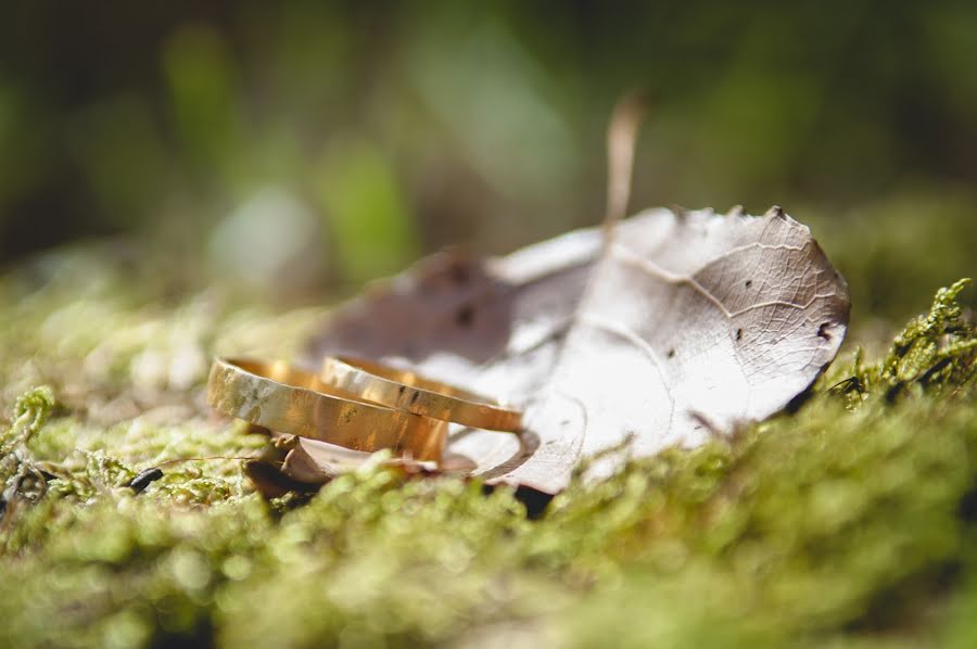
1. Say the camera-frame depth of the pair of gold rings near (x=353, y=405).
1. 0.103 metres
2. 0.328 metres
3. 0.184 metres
1
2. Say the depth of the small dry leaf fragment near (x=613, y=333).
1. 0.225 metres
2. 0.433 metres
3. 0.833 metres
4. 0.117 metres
4
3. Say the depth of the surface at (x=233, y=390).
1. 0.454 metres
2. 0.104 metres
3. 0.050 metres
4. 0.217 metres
2
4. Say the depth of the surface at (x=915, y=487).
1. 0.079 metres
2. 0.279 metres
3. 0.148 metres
1
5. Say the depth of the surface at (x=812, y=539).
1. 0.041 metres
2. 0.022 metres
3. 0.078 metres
3
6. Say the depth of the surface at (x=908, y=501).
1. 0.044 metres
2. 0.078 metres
2
